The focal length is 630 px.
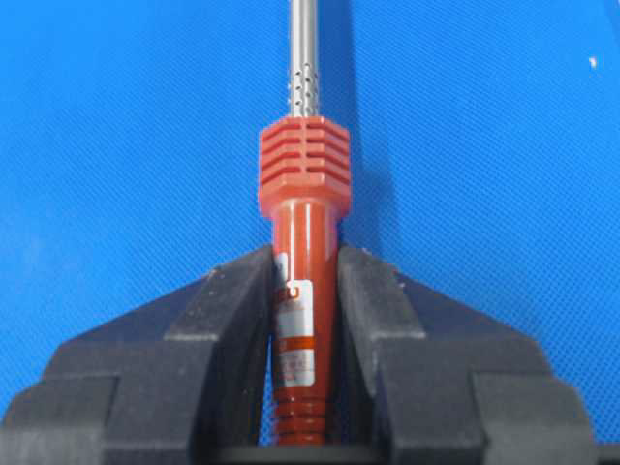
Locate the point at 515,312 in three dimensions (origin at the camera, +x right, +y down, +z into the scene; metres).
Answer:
(0.048, 0.016, 0.145)

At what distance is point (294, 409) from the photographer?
13.6cm

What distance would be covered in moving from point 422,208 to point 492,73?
4.6 centimetres

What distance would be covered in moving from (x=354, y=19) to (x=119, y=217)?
0.09 meters

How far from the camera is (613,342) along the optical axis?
0.14m

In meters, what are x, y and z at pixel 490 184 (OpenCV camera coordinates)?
(0.046, -0.014, 0.159)

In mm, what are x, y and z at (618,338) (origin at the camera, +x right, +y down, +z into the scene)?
(69, 21, 138)

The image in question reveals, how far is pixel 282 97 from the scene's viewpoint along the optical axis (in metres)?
0.18

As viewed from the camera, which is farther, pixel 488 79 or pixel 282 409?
pixel 488 79

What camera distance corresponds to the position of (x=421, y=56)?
0.18 m

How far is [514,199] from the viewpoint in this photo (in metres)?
0.16

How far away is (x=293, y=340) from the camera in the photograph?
0.14 metres

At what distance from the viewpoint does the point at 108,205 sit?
0.572 ft

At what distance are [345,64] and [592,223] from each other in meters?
0.08

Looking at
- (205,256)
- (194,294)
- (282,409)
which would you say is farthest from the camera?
(205,256)

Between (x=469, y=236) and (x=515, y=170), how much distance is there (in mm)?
22

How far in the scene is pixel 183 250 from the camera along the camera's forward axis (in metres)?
0.16

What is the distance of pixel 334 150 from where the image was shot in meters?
0.16

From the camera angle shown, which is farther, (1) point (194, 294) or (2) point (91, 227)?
(2) point (91, 227)

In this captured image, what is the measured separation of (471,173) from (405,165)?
0.02 m

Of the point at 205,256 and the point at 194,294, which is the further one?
the point at 205,256

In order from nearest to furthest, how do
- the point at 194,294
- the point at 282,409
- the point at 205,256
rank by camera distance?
1. the point at 194,294
2. the point at 282,409
3. the point at 205,256
